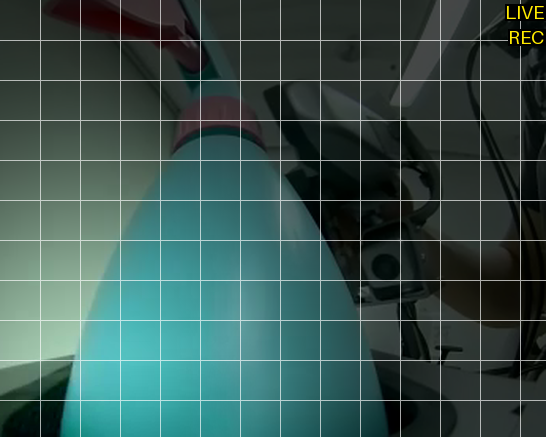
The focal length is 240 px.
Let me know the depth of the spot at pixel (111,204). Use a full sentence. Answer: Looking through the camera, the spot at pixel (111,204) is about 120.3cm away.
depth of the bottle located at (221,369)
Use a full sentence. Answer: The bottle located at (221,369) appears at a camera distance of 4.0cm.
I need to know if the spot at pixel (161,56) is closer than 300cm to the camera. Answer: yes
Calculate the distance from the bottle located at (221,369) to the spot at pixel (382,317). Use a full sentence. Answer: Measured point to point, the bottle located at (221,369) and the spot at pixel (382,317) are 303.1cm apart.
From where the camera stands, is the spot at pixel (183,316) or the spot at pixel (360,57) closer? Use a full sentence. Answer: Of the spot at pixel (183,316) and the spot at pixel (360,57), the camera is closer to the spot at pixel (183,316).
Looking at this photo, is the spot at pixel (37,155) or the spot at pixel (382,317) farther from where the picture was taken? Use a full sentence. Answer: Of the spot at pixel (37,155) and the spot at pixel (382,317), the one farther from the camera is the spot at pixel (382,317).
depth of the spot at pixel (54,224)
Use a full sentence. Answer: In camera coordinates, the spot at pixel (54,224) has a depth of 80.0cm.
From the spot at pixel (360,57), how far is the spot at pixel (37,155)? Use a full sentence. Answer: Between the spot at pixel (360,57) and the spot at pixel (37,155), the distance is 190.7cm.
